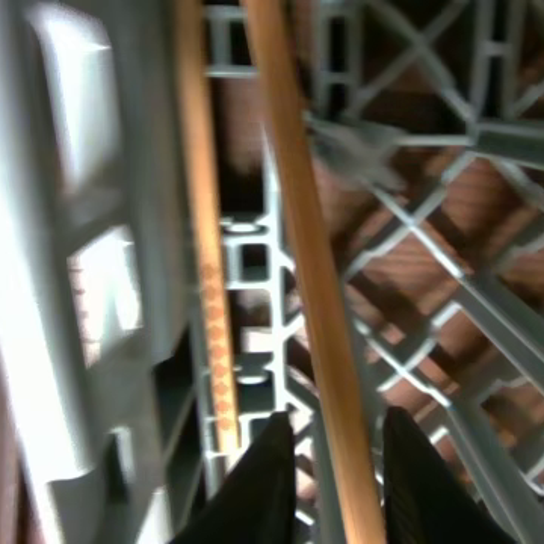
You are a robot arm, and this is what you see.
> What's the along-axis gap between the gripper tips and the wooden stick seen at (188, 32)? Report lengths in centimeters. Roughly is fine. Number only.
7
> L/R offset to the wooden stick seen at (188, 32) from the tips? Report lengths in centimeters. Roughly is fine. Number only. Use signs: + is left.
4
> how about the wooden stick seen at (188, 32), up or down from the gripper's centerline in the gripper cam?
up
